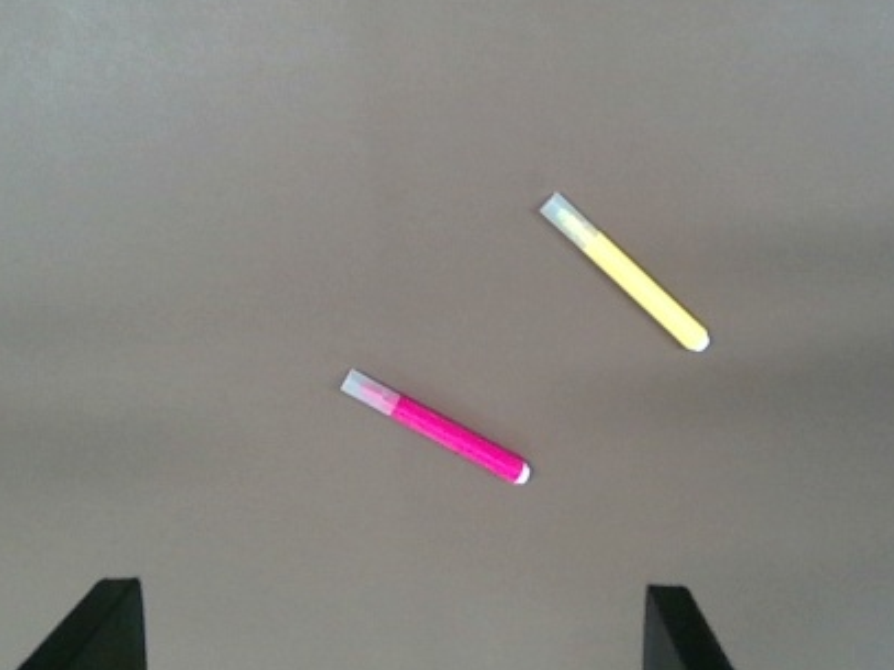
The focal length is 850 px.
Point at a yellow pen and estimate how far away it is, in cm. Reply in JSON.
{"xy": [556, 209], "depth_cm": 51.1}
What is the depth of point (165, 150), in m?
0.51
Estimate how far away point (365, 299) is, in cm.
53.0
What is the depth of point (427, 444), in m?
0.55
